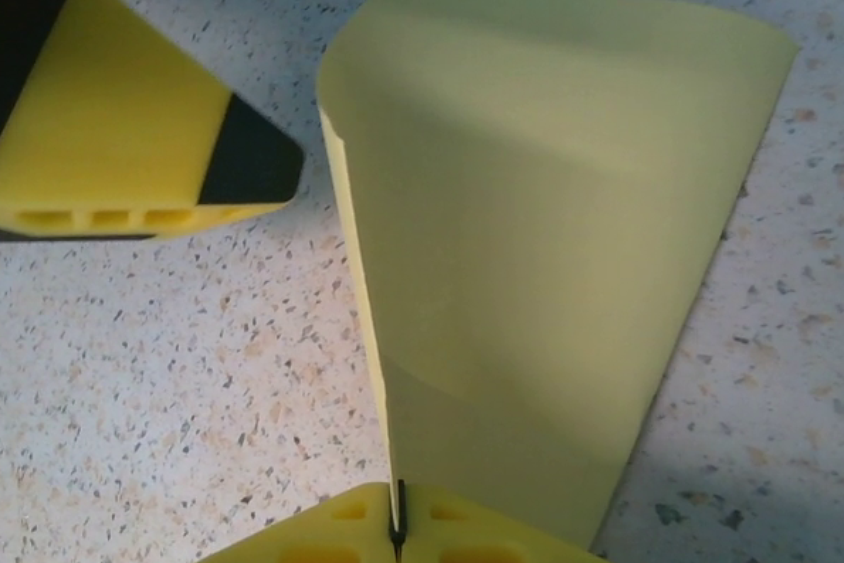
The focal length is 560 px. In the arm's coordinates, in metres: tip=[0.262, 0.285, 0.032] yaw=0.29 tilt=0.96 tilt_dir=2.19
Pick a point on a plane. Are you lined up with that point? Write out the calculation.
Plane: at (546, 248)
Going straight down, the gripper lands at: (451, 523)
Gap right in the image ≈ 0.027 m
Gap up in the image ≈ 0.056 m
Image right, in the arm's axes = (cos(yaw), sin(yaw)) = (cos(0.29), sin(0.29)) = (0.958, 0.286)
Image up, in the arm's axes = (-sin(yaw), cos(yaw)) = (-0.286, 0.958)
Move = gap right × image right + gap up × image up = 0.027 × (0.958, 0.286) + 0.056 × (-0.286, 0.958) = (0.010, 0.061) m
New position = tip + move = (0.262, 0.285) + (0.010, 0.061) = (0.272, 0.346) m
Distance to move = √(0.010² + 0.061²) = 0.062 m
Lined up (within 0.02 m)? 0.062 ≥ 0.02, so no
